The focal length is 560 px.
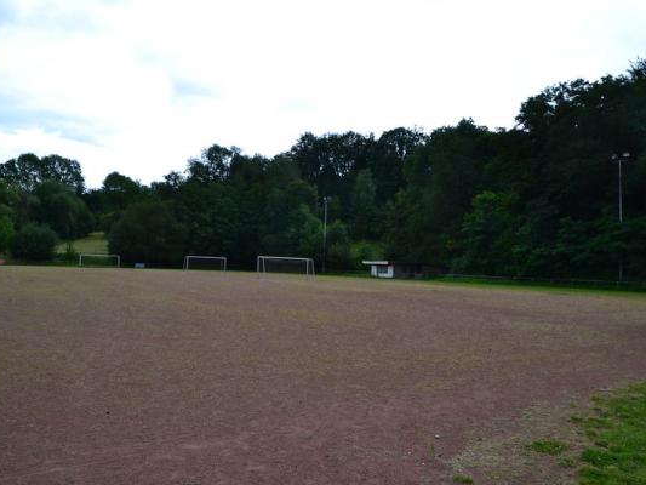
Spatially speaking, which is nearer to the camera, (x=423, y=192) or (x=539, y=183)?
(x=539, y=183)

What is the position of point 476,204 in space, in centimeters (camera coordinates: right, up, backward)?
(1694, 420, -6180)

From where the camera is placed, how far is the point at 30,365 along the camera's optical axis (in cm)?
964

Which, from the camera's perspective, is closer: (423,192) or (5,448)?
(5,448)

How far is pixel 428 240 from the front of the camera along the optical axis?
232 ft

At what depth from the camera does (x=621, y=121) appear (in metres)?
44.1

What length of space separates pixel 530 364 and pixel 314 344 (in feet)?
14.9

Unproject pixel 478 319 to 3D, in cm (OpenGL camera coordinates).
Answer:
(508, -253, -1839)

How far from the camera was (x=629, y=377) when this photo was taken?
9.99 metres

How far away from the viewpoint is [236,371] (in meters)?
9.71

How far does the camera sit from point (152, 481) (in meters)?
4.97

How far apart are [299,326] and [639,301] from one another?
22.0 metres

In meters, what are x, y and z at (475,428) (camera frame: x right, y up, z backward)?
(1.86, -2.27, -6.84)

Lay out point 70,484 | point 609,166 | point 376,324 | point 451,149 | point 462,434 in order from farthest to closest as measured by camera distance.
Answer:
1. point 451,149
2. point 609,166
3. point 376,324
4. point 462,434
5. point 70,484

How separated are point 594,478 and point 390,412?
2.77 meters

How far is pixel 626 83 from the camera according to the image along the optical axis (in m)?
47.1

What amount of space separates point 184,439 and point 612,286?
1665 inches

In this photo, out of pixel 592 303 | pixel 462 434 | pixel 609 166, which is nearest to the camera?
pixel 462 434

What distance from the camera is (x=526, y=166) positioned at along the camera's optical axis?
49563 mm

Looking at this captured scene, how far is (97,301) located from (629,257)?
37.3 metres

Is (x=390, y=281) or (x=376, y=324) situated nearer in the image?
(x=376, y=324)

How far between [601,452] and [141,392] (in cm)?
602

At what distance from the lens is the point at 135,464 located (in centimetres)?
535
